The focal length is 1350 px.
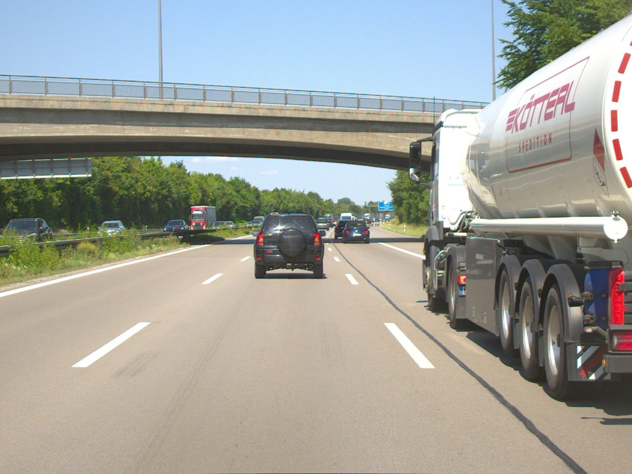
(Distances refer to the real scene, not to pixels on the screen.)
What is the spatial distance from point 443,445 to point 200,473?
1.90m

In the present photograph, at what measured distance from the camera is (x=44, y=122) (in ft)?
233

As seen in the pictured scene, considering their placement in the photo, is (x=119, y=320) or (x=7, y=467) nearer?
(x=7, y=467)

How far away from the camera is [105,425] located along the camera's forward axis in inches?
398

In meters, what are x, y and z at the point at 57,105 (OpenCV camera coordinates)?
(-13.60, -6.88, 71.20)

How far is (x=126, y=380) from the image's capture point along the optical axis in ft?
41.8

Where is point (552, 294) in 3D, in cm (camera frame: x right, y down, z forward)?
(208, 51, 1195)

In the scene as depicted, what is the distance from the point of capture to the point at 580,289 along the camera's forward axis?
1056 centimetres

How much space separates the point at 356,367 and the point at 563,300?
3.11 m

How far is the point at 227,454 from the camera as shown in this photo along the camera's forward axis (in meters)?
8.86

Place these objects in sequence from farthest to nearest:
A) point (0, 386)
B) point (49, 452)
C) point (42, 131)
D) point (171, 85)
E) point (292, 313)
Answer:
point (171, 85) → point (42, 131) → point (292, 313) → point (0, 386) → point (49, 452)

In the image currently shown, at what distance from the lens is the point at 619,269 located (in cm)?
1087

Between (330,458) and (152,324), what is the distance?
36.0 ft

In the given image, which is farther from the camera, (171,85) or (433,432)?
(171,85)

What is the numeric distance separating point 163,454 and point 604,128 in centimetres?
407

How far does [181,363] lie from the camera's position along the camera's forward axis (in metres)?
14.2

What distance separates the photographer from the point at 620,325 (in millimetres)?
9506

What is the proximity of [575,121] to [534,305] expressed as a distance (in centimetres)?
243

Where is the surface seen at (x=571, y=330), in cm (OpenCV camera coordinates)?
(206, 75, 1092)

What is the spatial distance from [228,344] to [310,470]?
26.8 ft

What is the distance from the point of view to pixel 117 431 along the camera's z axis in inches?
383

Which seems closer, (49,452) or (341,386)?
(49,452)

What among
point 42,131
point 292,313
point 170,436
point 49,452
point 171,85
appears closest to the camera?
point 49,452
